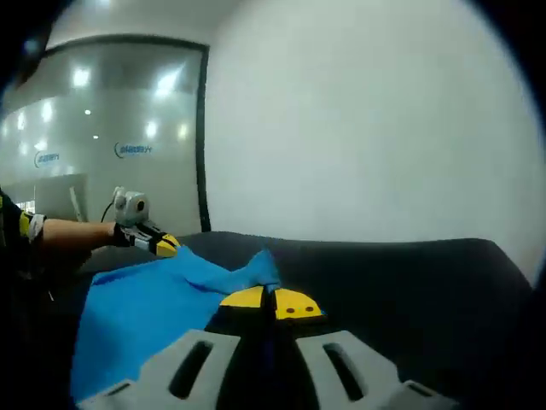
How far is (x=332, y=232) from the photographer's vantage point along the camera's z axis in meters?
0.486

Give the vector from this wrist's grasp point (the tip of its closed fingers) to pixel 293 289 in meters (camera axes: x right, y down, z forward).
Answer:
(0.019, 0.063, 0.102)

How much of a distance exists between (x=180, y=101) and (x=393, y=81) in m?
1.223

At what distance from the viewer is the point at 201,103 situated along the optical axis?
1059 mm

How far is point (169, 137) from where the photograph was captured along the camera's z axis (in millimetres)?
941

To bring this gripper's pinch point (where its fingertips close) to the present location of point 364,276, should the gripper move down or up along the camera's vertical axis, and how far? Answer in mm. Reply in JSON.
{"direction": "down", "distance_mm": 50}

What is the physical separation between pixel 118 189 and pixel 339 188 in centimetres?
53.6

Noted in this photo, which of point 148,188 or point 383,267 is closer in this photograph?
point 383,267

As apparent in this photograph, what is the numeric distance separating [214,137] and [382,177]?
2.915 feet

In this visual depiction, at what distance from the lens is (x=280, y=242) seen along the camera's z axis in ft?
1.833

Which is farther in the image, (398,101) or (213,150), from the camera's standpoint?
(213,150)

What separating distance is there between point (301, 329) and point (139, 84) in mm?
1409

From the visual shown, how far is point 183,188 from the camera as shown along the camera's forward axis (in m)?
1.016

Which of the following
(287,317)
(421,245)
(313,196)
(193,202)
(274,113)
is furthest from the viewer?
(193,202)

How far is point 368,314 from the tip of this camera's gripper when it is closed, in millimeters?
102

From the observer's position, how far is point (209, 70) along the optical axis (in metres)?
1.017

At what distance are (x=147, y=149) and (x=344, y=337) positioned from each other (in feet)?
3.821

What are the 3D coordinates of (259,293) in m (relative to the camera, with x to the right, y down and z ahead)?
(-0.007, 0.053, 0.098)

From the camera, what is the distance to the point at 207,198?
41.67 inches

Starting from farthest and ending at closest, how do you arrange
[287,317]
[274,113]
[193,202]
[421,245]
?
1. [193,202]
2. [274,113]
3. [421,245]
4. [287,317]

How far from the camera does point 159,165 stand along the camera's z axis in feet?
2.978

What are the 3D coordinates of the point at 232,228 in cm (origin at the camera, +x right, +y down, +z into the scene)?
(-19.3, 11.7, 87.5)

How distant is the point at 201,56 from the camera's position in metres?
1.050

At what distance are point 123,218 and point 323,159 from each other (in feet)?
1.691

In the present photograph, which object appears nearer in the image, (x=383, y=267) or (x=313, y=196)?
(x=383, y=267)

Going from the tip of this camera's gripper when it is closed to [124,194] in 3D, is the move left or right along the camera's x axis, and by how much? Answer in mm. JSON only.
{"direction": "left", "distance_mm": 314}

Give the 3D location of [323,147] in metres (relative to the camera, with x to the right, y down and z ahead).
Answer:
(0.147, -0.162, 0.476)
